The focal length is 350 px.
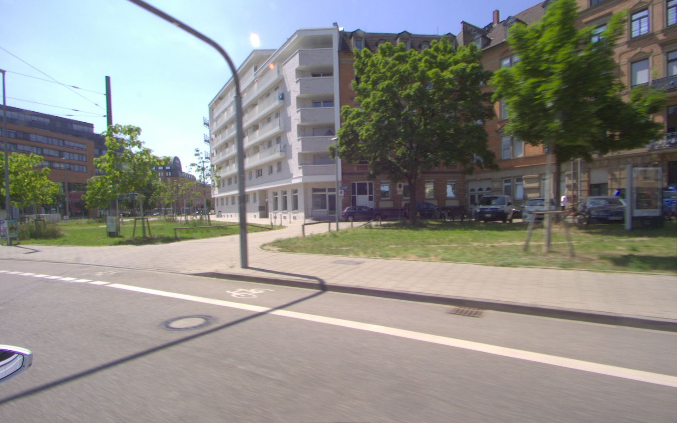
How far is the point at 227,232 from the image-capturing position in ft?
68.5

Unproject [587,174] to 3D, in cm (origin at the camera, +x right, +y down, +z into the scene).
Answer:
(1965, -333, 2735)

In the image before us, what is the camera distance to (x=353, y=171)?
3527 cm

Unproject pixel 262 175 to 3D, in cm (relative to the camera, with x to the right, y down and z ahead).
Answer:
(-977, -522, 4454)

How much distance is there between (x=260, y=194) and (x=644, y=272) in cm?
4444

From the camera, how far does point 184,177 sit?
1351 inches

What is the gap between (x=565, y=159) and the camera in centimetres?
1479

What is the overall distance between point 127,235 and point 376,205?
22.4 metres

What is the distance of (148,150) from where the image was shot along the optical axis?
1883 centimetres

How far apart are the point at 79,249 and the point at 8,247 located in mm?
5103

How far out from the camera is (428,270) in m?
7.85

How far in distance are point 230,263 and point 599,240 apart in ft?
38.4

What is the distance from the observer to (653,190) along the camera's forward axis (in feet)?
41.4

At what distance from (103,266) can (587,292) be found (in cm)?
1235

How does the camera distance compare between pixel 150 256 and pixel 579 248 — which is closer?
pixel 579 248

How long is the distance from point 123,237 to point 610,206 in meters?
25.8

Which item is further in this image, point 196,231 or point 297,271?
point 196,231

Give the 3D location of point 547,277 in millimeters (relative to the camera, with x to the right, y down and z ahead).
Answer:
(4098, 1117, 6789)

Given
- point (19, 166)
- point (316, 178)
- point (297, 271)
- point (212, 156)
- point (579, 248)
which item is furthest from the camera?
point (212, 156)

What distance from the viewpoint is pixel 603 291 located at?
5.68m

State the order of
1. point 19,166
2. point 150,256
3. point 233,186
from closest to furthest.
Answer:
point 150,256 < point 19,166 < point 233,186

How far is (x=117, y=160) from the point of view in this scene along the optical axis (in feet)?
56.8

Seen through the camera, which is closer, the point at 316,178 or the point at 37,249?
the point at 37,249
